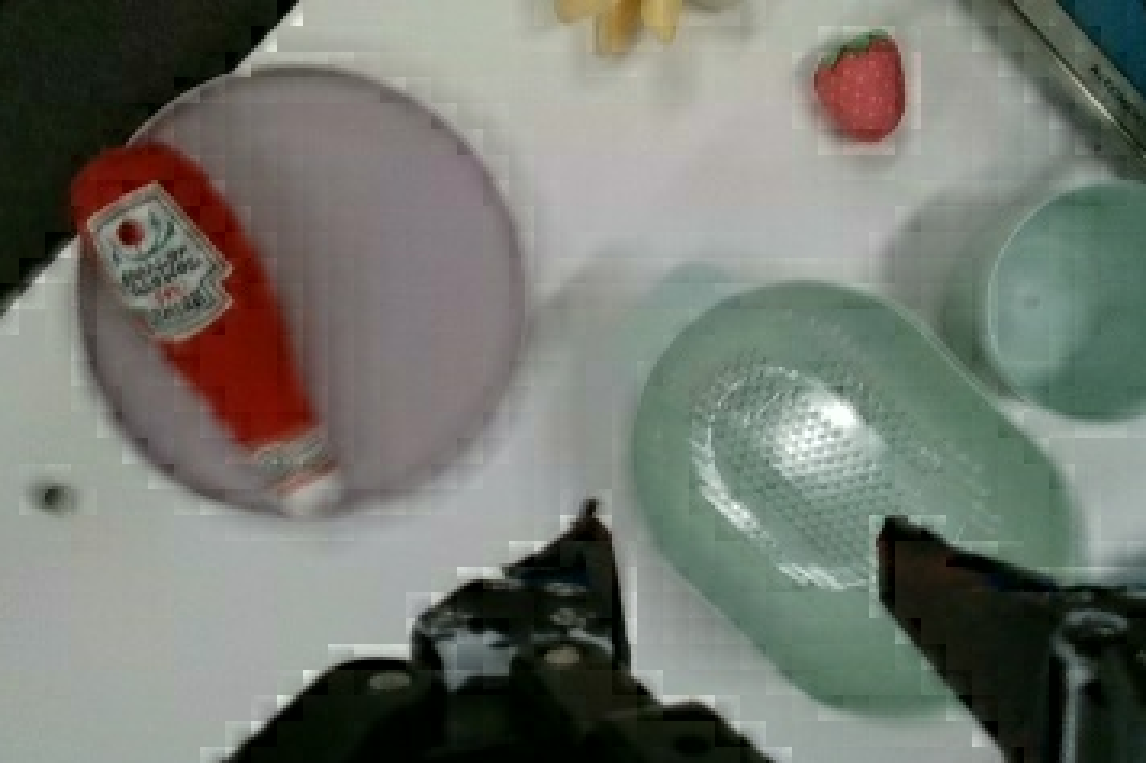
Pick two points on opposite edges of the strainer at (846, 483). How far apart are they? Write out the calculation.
Real size ≈ 18.7 cm
Opposite edges: (720, 610), (959, 371)
Size in pixels = sqrt((959 - 720)^2 + (610 - 371)^2) = 338 px
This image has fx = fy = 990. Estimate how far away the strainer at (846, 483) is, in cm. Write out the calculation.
Distance from the camera = focal length * real size / size in pixels = 990 * 18.7 / 338 = 54.8 cm
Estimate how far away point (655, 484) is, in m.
0.56
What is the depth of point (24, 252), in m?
1.35
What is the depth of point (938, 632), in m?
0.15
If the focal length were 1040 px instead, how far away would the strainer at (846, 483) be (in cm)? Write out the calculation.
Distance from the camera = focal length * real size / size in pixels = 1040 * 18.7 / 338 = 57.5 cm
